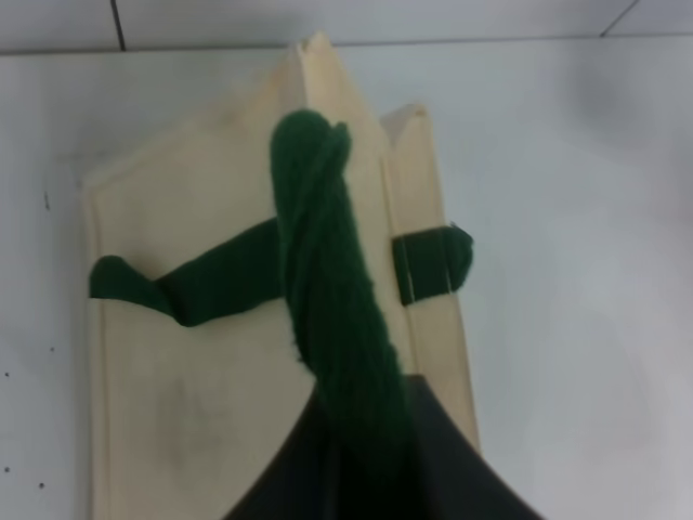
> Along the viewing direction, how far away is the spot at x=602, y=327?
I'd say 52.7cm.
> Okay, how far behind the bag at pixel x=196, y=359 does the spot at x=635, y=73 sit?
Something like 12.9cm.
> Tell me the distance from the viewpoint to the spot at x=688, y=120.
It's roughly 57.9cm from the lens.
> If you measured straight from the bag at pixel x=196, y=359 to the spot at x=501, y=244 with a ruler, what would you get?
About 25.4cm apart.
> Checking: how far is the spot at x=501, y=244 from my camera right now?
Roughly 53.0cm.
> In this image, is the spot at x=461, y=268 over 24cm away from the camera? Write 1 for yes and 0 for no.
1
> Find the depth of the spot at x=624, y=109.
About 57.1cm from the camera.
